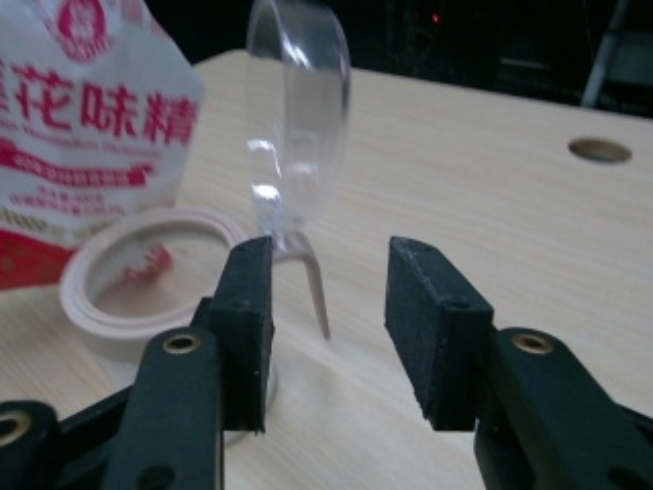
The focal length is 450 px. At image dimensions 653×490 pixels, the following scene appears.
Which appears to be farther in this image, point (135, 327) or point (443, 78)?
point (443, 78)

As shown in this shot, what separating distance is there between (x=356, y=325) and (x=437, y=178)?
0.180 meters

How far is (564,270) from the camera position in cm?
30.0

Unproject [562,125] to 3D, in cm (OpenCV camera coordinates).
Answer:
(23.4, -11.9, 45.9)

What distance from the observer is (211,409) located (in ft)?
0.173

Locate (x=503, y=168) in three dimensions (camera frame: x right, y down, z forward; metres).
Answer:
(0.154, -0.067, 0.401)

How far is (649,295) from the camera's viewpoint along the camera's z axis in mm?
282

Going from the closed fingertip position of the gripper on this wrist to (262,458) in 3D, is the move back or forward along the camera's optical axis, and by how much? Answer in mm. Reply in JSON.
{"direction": "forward", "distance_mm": 96}

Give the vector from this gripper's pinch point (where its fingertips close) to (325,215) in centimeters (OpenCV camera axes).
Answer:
(-0.2, -3.0, 24.4)

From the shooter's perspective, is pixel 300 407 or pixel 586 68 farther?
pixel 586 68

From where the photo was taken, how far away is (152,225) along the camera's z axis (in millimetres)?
205

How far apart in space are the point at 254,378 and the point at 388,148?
15.46 inches

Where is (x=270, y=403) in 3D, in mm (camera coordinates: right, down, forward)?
(-30, 83, 232)

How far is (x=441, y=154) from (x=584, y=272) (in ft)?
0.569

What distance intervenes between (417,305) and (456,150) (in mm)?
369

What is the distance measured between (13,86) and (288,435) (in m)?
0.196

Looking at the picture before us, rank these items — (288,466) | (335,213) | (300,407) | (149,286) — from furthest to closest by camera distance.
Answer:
(335,213), (149,286), (300,407), (288,466)

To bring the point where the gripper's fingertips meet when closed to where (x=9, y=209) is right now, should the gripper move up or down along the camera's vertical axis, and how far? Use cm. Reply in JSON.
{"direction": "up", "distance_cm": 2.3}

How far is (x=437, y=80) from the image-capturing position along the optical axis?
78.17 inches

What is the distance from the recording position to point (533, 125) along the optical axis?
0.462 metres

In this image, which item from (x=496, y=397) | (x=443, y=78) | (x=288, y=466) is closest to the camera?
(x=496, y=397)

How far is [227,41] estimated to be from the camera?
1539mm

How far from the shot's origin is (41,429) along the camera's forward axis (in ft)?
0.167

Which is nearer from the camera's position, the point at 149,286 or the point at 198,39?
the point at 149,286

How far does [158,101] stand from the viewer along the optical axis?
20.4 cm

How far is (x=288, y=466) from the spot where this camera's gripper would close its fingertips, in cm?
13.6

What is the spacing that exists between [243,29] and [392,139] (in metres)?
1.313
